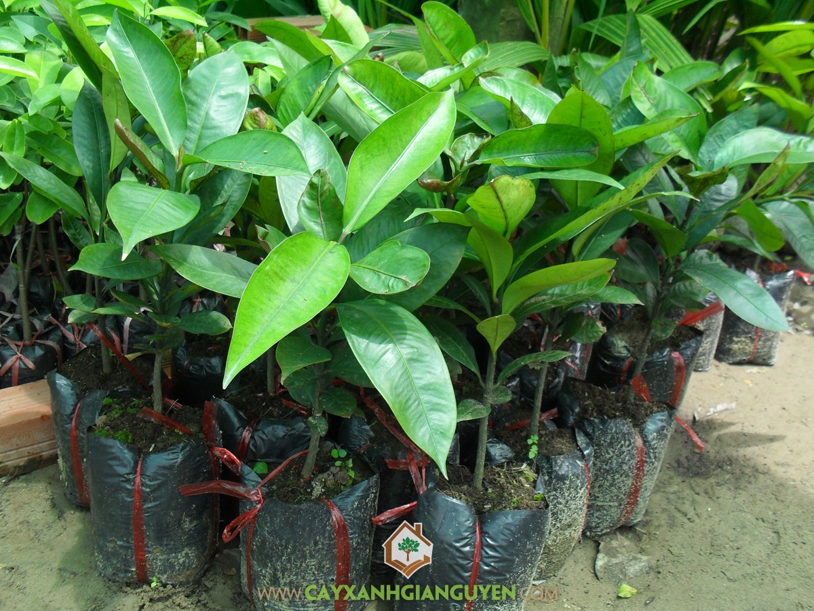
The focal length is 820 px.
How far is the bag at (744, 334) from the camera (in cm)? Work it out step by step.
Edge pixels: (766, 273), (744, 364)
Actual span ≈ 18.4 cm
Span in pixels = √((766 - 744)² + (364 - 273)²) = 94 px
Distance = focal length × actual span / span in pixels = 820 × 18.4 / 94 = 160.5 cm
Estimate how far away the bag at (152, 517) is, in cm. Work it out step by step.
Edge pixels: (182, 443), (182, 585)
Actual span ≈ 16.6 cm
Span in pixels = 585 - 443 = 142 px
Distance = focal length × actual span / span in pixels = 820 × 16.6 / 142 = 95.9 cm
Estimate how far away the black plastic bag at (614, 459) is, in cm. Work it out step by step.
Edge pixels: (592, 384), (592, 538)
Actual span ≈ 19.3 cm
Span in pixels = 538 - 384 = 154 px
Distance = focal length × actual span / span in pixels = 820 × 19.3 / 154 = 102.8 cm
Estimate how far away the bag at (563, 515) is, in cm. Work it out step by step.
Edge pixels: (559, 429), (554, 576)
Actual span ≈ 17.0 cm
Span in pixels = √((559 - 554)² + (576 - 429)²) = 147 px
Distance = focal length × actual span / span in pixels = 820 × 17.0 / 147 = 94.8 cm
